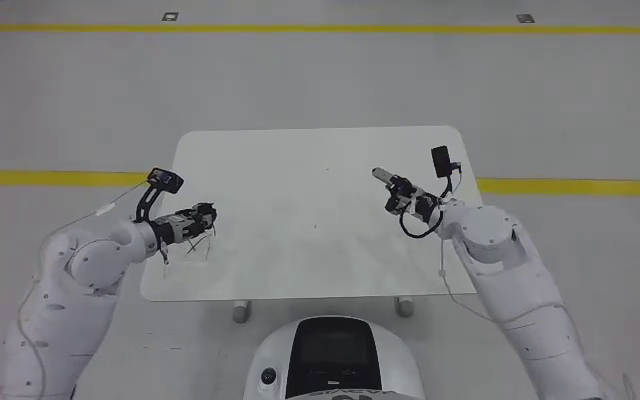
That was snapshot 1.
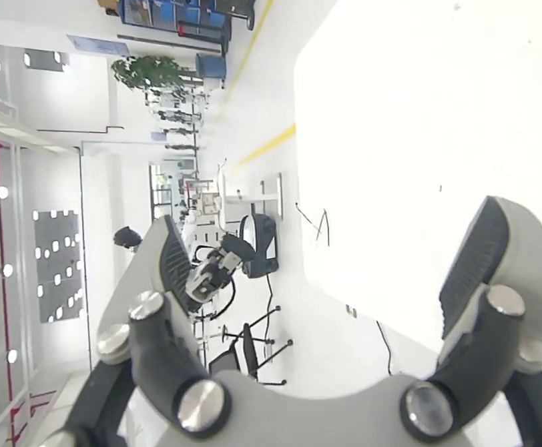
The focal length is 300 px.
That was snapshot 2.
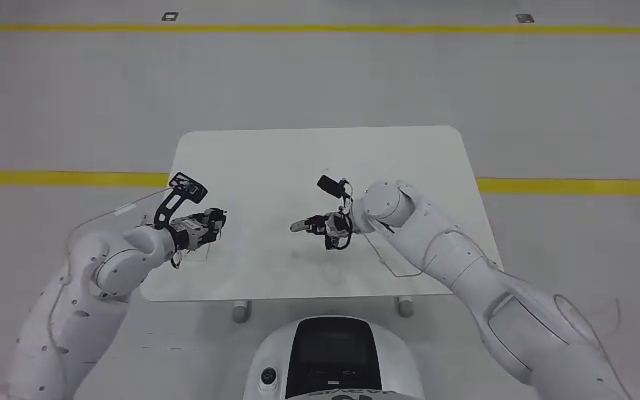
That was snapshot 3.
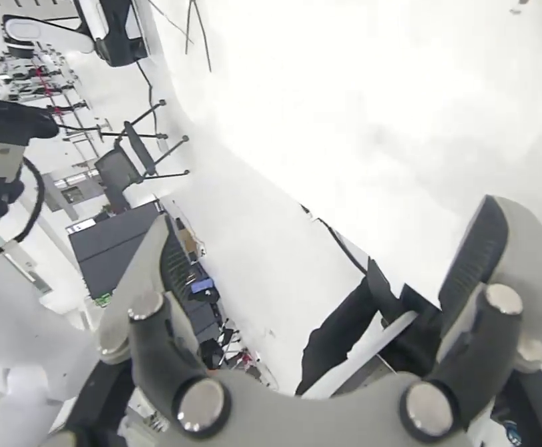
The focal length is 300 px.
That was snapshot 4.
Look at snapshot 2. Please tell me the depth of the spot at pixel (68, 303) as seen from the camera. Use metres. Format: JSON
{"answer_m": 6.95}

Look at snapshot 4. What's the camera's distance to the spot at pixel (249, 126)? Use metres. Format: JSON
{"answer_m": 0.35}

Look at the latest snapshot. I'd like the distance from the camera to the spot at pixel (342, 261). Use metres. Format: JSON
{"answer_m": 1.62}

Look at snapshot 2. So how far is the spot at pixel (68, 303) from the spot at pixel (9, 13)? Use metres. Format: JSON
{"answer_m": 5.21}

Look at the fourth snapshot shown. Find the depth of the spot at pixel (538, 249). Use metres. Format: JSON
{"answer_m": 0.07}

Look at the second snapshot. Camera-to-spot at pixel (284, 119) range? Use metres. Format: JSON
{"answer_m": 2.89}

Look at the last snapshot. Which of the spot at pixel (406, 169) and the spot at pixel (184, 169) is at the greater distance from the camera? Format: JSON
{"answer": "spot at pixel (184, 169)"}

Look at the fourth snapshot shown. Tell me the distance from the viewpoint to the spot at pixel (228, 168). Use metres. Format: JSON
{"answer_m": 2.39}

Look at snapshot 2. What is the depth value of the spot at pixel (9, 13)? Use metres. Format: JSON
{"answer_m": 5.04}

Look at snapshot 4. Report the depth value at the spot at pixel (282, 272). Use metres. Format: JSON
{"answer_m": 2.48}

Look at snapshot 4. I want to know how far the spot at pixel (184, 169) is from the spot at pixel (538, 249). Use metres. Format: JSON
{"answer_m": 3.60}

